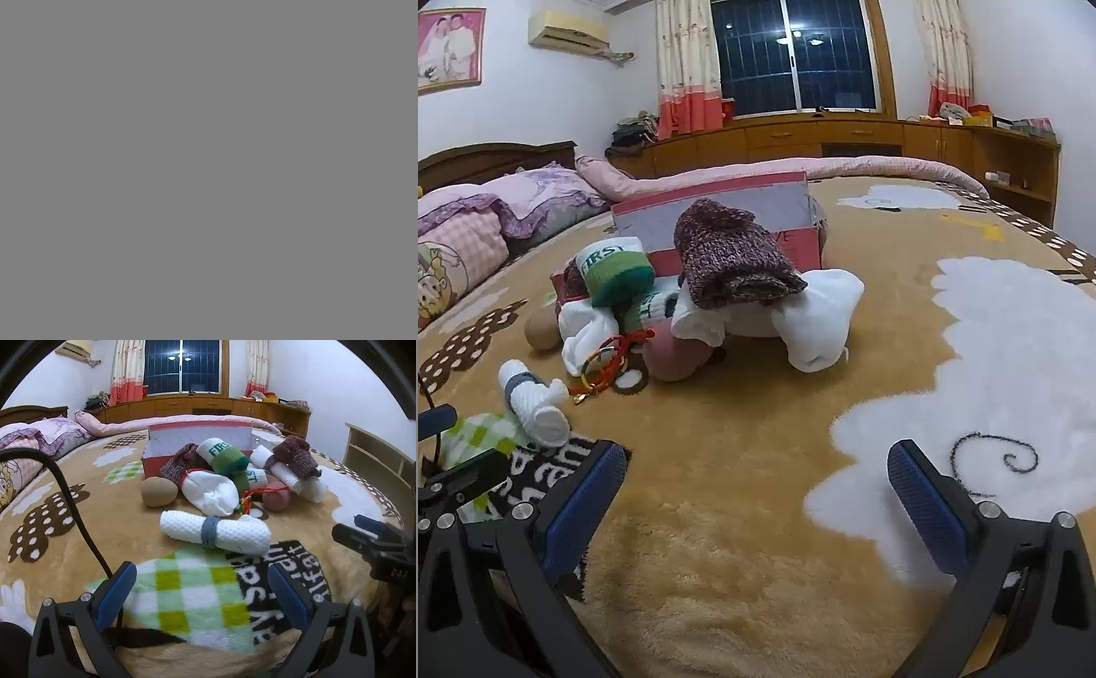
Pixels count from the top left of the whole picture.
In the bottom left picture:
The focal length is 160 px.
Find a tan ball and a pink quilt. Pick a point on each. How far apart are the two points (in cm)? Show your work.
Tan ball: at (158, 492), depth ≈ 19.2 cm
Pink quilt: at (184, 418), depth ≈ 100.4 cm
Gap across the image ≈ 70.2 cm
Depth gap = 100.4 − 19.2 = 81.2 cm
Distance = √(gap across the image² + depth gap²) = √(70.2² + 81.2²) = 107.3 cm
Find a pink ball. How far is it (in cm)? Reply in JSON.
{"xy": [275, 496], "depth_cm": 18.7}
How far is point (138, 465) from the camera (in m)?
0.344
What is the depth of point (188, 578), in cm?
12.5
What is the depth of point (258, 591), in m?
0.113
